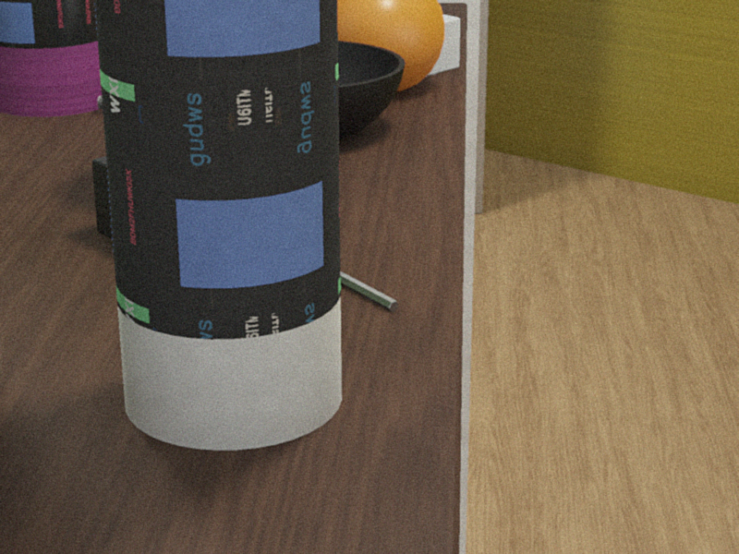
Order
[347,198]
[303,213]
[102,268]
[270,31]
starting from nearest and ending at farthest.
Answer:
[270,31], [303,213], [102,268], [347,198]

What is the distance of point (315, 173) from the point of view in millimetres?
457

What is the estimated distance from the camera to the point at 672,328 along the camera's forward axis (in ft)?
9.114

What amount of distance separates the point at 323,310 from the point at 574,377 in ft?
7.042

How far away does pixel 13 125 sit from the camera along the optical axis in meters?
0.826

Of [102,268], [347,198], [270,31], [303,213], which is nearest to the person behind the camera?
[270,31]

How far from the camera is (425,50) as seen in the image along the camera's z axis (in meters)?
0.855

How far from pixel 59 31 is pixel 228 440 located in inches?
16.54

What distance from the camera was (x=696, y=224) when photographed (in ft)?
10.839

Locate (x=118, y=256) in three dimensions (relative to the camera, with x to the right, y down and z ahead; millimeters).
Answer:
(-82, -7, 473)

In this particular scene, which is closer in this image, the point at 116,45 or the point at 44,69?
the point at 116,45

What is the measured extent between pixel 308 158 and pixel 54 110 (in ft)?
1.395

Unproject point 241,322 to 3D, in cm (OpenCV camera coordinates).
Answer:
(-4.0, 1.4, 46.0)

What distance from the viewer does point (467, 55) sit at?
3.862 ft

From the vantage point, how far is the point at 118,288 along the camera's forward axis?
1.575 ft

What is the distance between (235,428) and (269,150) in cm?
9.4

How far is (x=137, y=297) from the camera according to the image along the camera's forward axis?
468 mm

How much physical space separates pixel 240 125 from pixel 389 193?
0.283 m

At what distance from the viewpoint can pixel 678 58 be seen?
341.3cm

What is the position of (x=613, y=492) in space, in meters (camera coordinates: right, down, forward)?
(0.373, 0.329, 2.217)

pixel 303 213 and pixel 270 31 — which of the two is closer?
pixel 270 31

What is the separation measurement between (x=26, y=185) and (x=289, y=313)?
1.003 ft
